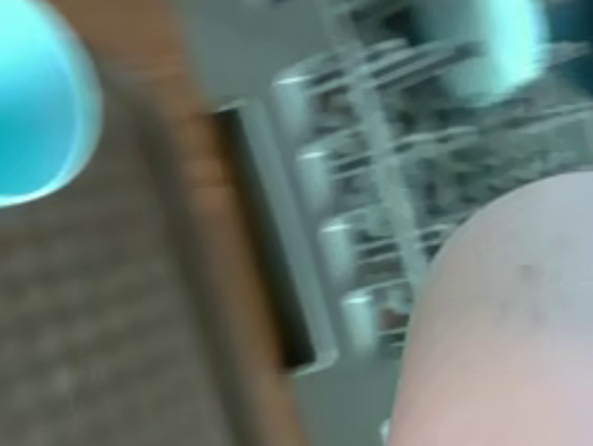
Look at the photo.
**Depth difference? the point at [427, 177] vs. the point at [544, 215]. No need to be exact.**
That's about 19 inches.

**How far is the point at [210, 294] to the point at [44, 265]? No need to be exact.**
Approximately 3 inches.

**Check which of the point at [541, 382] and the point at [136, 187] is farther from the camera.**
The point at [136, 187], I'd say.

**Camera-to-point at [394, 220] range? No need to be exact.**
I'd estimate 15 inches.

